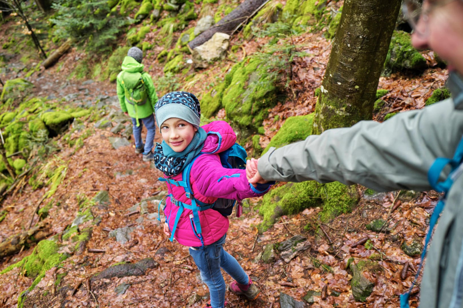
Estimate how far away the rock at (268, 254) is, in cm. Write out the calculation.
Edges: (268, 243), (268, 263)
Actual size ≈ 27.4 cm
Apparent size = 263 - 243 = 20 px
Focal length ≈ 270 px
Depth = focal length · actual size / apparent size = 270 · 27.4 / 20 = 369.9 cm
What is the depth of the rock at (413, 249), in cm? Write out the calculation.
Edges: (401, 248), (422, 248)
Actual size ≈ 23.3 cm
Apparent size = 422 - 401 = 21 px
Depth = focal length · actual size / apparent size = 270 · 23.3 / 21 = 299.6 cm
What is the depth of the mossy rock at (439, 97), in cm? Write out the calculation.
Edges: (425, 103), (450, 93)
Actual size ≈ 37.9 cm
Apparent size = √((450 - 425)² + (103 - 93)²) = 27 px
Depth = focal length · actual size / apparent size = 270 · 37.9 / 27 = 379.0 cm
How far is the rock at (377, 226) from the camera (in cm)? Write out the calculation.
Edges: (366, 226), (387, 224)
Actual size ≈ 26.5 cm
Apparent size = √((387 - 366)² + (226 - 224)²) = 21 px
Depth = focal length · actual size / apparent size = 270 · 26.5 / 21 = 340.7 cm
